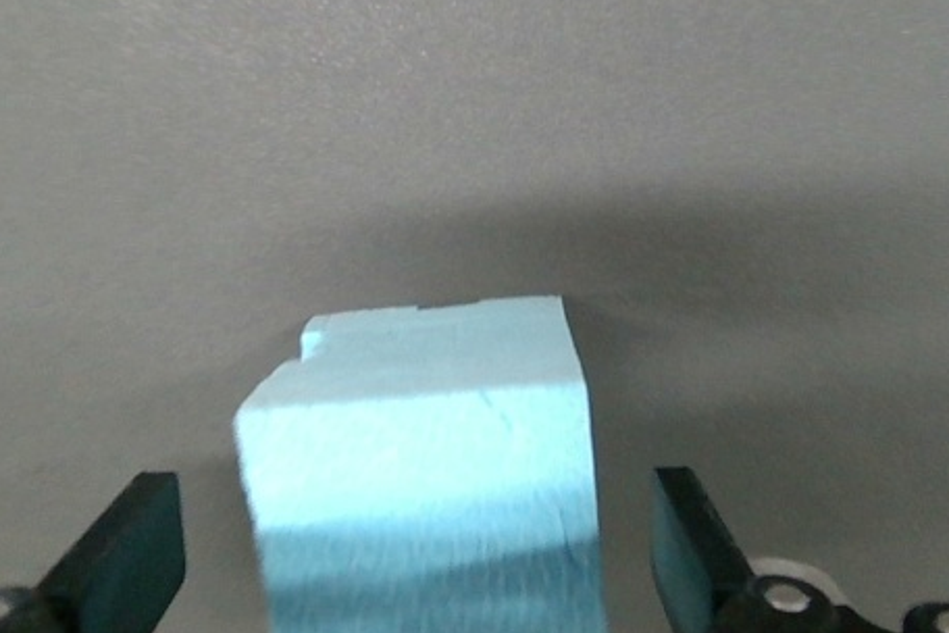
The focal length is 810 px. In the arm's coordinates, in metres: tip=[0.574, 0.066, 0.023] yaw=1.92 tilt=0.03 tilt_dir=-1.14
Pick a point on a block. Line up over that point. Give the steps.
Block: at (415, 457)
Where the gripper would land: (419, 522)
Offset right in the picture ≈ 0.003 m
Offset up in the picture ≈ 0.028 m
Picture right, in the arm's axes = (cos(yaw), sin(yaw)) = (cos(1.92), sin(1.92)) = (-0.342, 0.940)
Picture up, in the arm's axes = (-sin(yaw), cos(yaw)) = (-0.940, -0.342)
Move = offset right × picture right + offset up × picture up = 0.003 × (-0.342, 0.940) + 0.028 × (-0.940, -0.342) = (-0.027, -0.007) m
New position = tip + move = (0.574, 0.066) + (-0.027, -0.007) = (0.547, 0.059) m
Distance to move = √((-0.027)² + (-0.007)²) = 0.028 m
Already lined up (within 0.02 m)? 0.028 ≥ 0.02, so no
